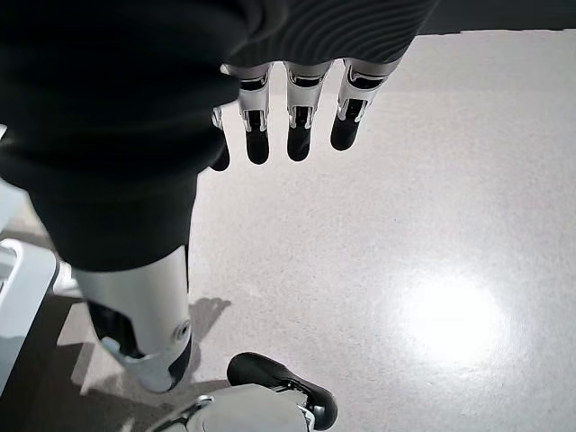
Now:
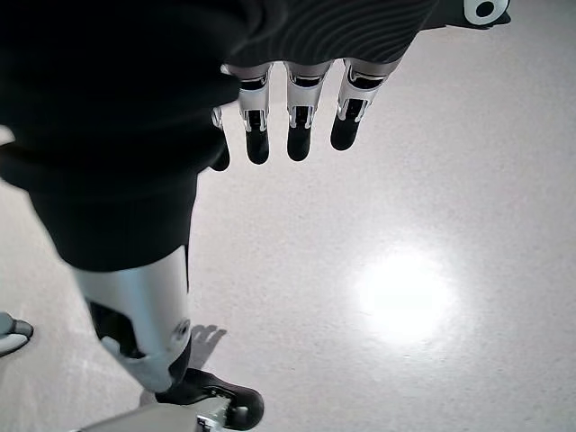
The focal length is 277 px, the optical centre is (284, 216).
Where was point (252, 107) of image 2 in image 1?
on the gripper
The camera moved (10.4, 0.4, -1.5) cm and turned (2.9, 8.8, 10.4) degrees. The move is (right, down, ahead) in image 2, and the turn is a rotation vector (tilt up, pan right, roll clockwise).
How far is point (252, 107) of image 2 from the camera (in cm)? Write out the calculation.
In image 1: it moves with the camera, so can't triangulate
Estimated depth ≈ 12.2 cm
